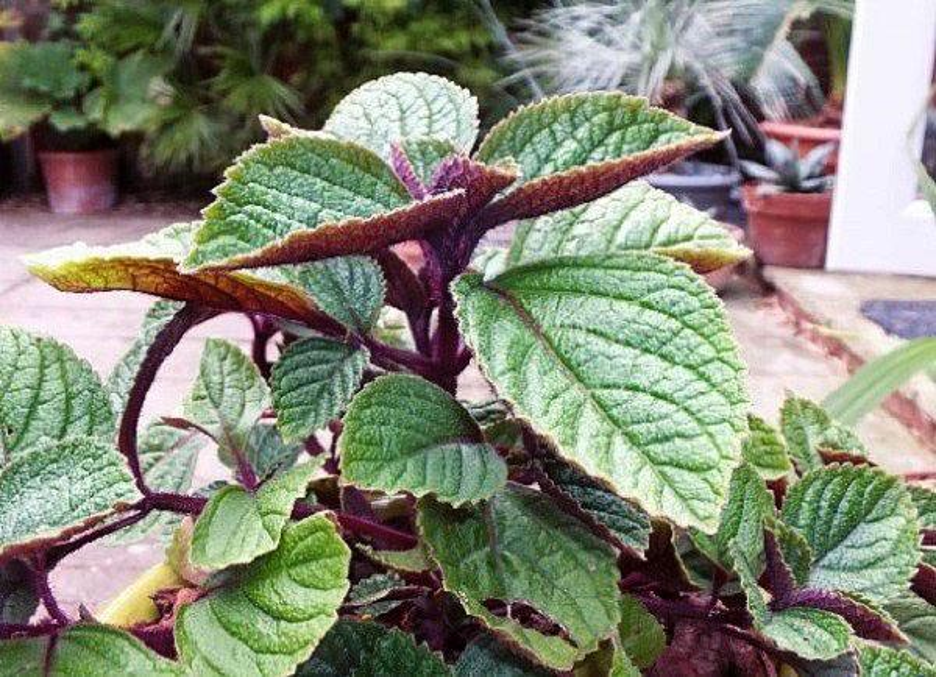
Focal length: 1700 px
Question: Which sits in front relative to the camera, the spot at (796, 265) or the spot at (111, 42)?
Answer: the spot at (796, 265)

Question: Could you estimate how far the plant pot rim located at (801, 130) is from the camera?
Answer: 4.08 metres

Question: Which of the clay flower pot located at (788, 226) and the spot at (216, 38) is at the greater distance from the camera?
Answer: the spot at (216, 38)

